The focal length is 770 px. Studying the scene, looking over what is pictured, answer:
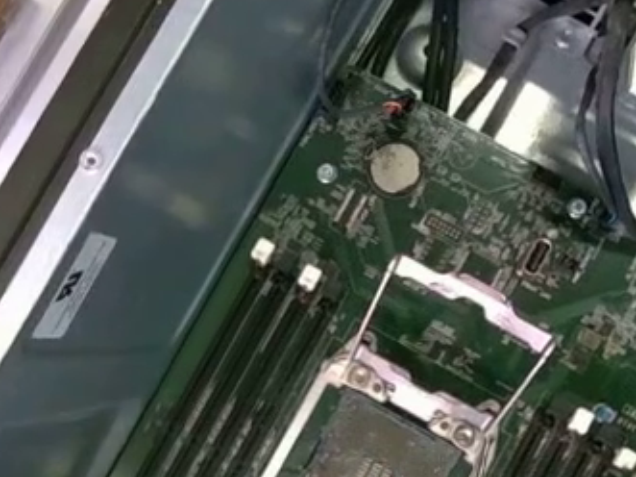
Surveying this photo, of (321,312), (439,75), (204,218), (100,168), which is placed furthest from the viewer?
(439,75)

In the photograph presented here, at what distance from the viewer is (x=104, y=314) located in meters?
0.223

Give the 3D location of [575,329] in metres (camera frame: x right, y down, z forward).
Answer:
(0.101, 0.036, 0.290)

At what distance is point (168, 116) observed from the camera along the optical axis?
179 millimetres

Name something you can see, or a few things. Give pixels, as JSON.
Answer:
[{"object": "cpu cover", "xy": [467, 297]}]

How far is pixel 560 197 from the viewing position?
0.298 metres

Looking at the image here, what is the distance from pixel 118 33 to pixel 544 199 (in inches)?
7.44

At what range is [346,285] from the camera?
0.302m

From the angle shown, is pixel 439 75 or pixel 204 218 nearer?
pixel 204 218

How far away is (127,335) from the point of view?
251mm

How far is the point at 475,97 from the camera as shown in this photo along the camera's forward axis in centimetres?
32.2

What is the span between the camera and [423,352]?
29.6 centimetres

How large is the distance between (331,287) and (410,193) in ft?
0.171

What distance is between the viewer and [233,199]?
0.916 ft

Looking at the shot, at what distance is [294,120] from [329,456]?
132 mm

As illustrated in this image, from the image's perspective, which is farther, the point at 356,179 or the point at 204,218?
the point at 356,179

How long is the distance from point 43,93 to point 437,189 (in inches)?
7.06

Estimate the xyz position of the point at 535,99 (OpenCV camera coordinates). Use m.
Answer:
(0.092, -0.059, 0.319)
